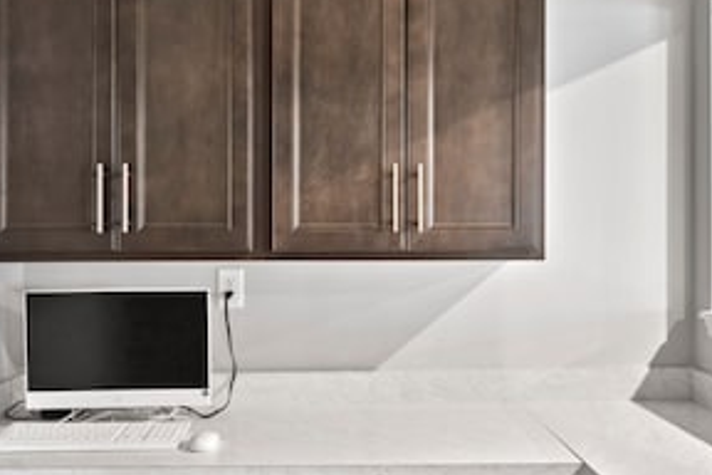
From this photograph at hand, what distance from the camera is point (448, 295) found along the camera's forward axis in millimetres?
2735

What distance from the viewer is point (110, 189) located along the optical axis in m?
2.30

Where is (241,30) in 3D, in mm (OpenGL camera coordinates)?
(-297, 529, -2338)

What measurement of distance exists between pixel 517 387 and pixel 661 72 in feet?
3.48

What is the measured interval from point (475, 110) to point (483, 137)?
0.24 ft

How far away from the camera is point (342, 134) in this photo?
2.35 metres

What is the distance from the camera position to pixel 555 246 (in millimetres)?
2752

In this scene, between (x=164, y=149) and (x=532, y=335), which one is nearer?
(x=164, y=149)

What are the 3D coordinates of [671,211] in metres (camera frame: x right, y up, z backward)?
(0.97, 0.08, -2.77)

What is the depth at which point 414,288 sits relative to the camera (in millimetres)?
2731

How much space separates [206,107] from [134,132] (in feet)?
0.64

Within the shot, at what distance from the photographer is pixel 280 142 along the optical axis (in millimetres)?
2332

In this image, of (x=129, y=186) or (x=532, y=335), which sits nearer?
(x=129, y=186)

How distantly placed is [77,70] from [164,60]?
0.73ft

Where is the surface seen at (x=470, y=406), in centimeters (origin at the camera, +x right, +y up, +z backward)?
(34, -51, -263)

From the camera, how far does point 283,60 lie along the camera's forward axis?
2.34 m

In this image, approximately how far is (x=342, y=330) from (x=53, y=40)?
1152 mm

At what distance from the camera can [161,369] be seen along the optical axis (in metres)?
2.41

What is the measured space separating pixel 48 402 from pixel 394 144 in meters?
1.15

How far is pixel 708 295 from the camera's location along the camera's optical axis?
266 cm

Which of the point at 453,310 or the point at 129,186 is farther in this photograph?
the point at 453,310
